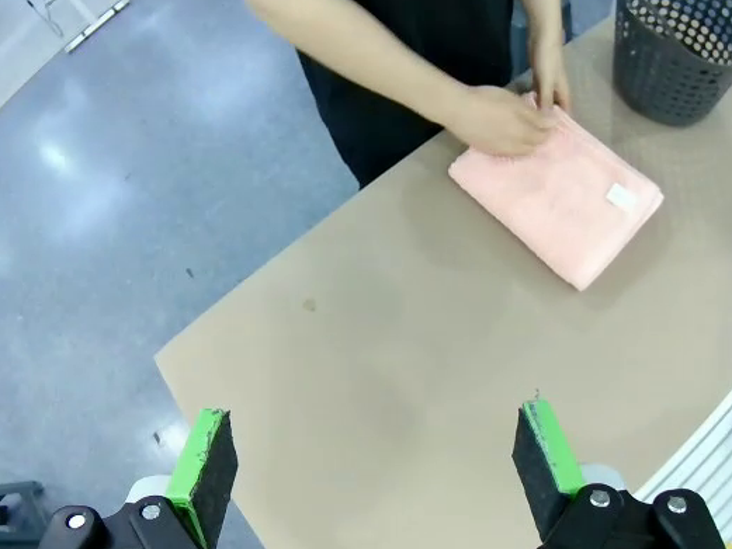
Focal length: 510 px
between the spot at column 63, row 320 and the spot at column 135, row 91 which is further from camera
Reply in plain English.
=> Seen from the camera, of the spot at column 63, row 320 and the spot at column 135, row 91 the further one is the spot at column 135, row 91.
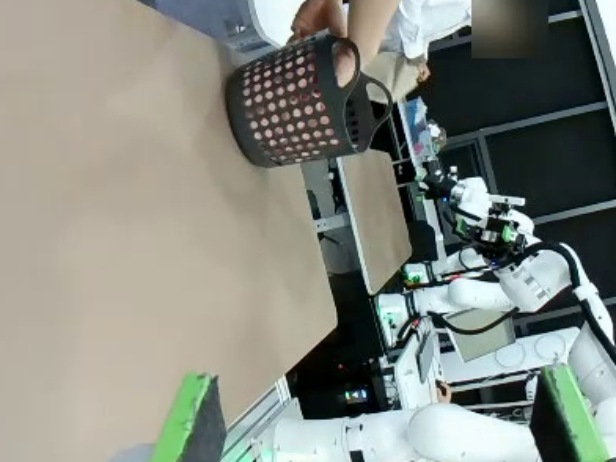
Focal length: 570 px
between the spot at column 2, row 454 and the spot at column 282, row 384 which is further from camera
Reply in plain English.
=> Seen from the camera, of the spot at column 2, row 454 and the spot at column 282, row 384 the further one is the spot at column 282, row 384.
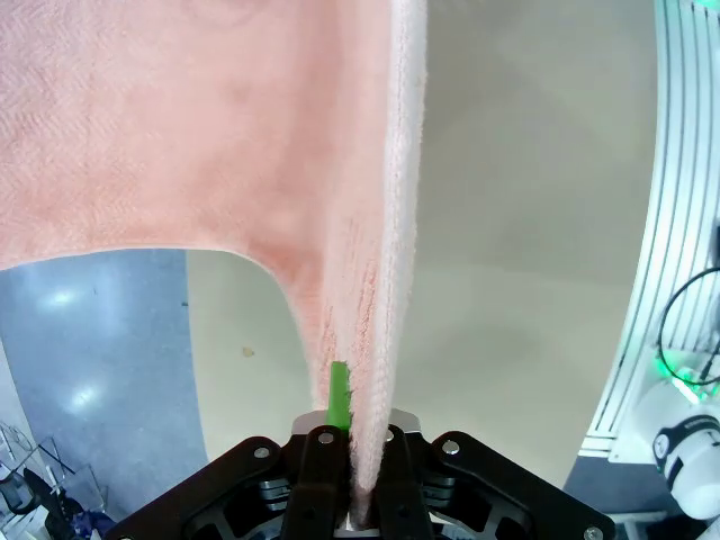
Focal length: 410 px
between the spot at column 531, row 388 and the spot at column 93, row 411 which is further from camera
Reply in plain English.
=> Seen from the camera, of the spot at column 531, row 388 and the spot at column 93, row 411 the further one is the spot at column 93, row 411.
